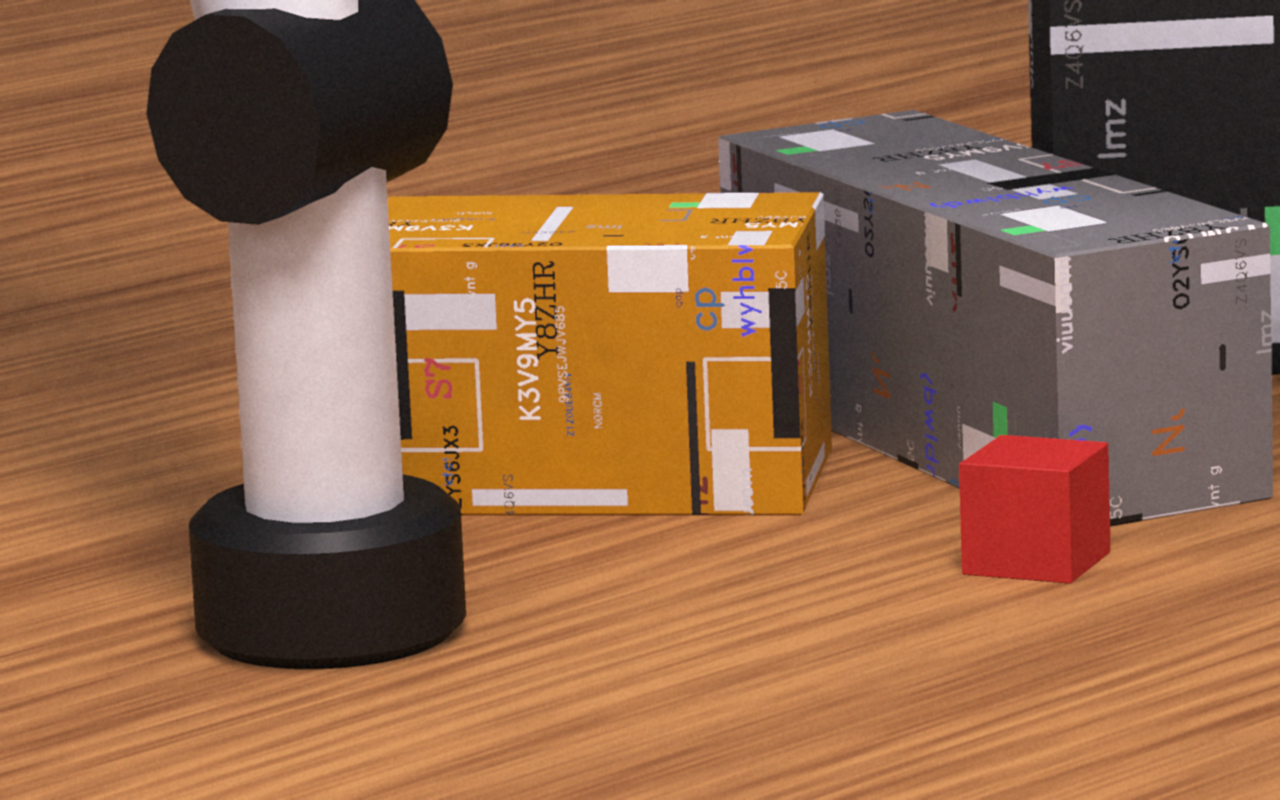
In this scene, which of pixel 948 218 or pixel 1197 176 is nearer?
pixel 948 218

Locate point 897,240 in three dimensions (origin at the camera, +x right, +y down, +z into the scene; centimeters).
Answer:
(7.1, -4.4, 144.6)

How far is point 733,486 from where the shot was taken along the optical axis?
141.5 cm

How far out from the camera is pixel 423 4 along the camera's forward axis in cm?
224.8

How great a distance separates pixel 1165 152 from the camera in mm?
1526

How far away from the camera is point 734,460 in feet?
4.635

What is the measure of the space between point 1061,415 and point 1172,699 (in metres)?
0.152

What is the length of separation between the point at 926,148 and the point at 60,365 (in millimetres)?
293

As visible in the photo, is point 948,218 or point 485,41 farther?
point 485,41

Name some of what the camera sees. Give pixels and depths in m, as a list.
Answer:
- box (613, 351): 1.410 m

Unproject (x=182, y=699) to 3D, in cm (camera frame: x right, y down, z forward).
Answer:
(-11.2, 7.3, 127.4)

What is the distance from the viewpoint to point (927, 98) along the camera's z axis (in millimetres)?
1991

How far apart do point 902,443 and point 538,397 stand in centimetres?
11.1

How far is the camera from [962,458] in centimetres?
142.9

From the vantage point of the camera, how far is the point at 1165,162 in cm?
152.7

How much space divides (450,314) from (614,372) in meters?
0.047

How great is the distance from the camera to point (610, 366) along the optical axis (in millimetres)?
1411
